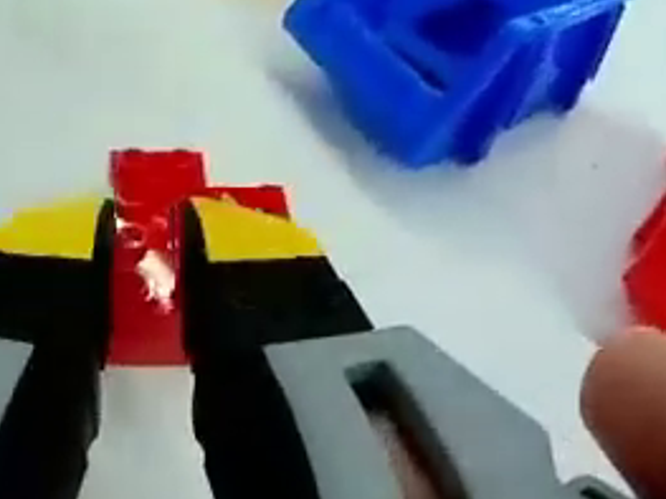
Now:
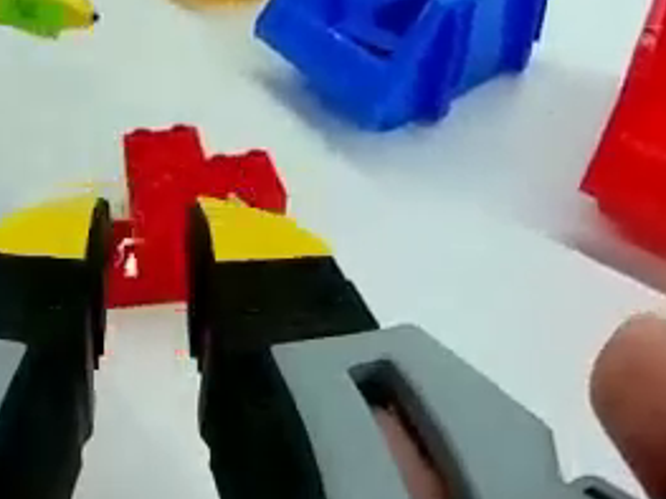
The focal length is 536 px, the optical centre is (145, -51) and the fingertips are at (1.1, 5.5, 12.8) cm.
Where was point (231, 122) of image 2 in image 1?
[244, 143]
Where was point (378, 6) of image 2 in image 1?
[423, 12]
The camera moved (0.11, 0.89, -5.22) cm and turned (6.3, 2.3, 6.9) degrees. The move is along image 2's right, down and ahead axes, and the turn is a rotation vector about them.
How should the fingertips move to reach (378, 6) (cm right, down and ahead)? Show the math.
In image 1: (423, 12)
Lens distortion: too large to triangulate
Depth ≈ 34.2 cm
Right of the camera ≈ 16.0 cm
Down from the camera ≈ 3.9 cm
Offset = (right, down, depth) - fingertips = (16.0, 3.9, 34.2) - (1.1, 5.5, 12.8) = (14.9, -1.6, 21.4) cm
Between the fingers? no
